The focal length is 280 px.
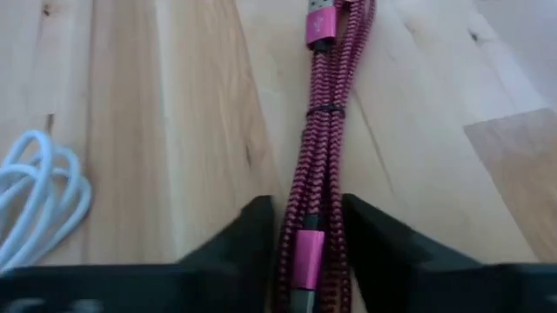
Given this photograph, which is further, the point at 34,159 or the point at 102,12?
the point at 102,12

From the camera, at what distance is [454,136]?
102 mm

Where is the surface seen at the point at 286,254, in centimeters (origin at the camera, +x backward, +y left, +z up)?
(-8.4, -0.2, -2.9)

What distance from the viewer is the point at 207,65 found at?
11.7 cm

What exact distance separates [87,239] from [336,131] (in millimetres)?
87

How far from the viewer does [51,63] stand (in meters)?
0.116

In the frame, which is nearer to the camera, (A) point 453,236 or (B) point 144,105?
(A) point 453,236

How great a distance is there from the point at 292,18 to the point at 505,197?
10.6cm

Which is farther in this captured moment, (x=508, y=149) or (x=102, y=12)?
(x=102, y=12)

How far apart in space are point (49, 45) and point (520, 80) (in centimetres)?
19.8

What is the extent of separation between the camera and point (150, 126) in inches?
4.18

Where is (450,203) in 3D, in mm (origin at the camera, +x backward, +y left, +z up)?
(-92, -56, -15)

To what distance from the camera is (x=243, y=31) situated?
0.405 feet

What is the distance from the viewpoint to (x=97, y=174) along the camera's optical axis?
98 mm

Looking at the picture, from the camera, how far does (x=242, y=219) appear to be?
0.083 meters

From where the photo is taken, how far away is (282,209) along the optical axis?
0.093 meters

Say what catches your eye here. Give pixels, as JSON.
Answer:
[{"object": "magenta cable", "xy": [320, 165]}]

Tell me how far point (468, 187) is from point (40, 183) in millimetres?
138
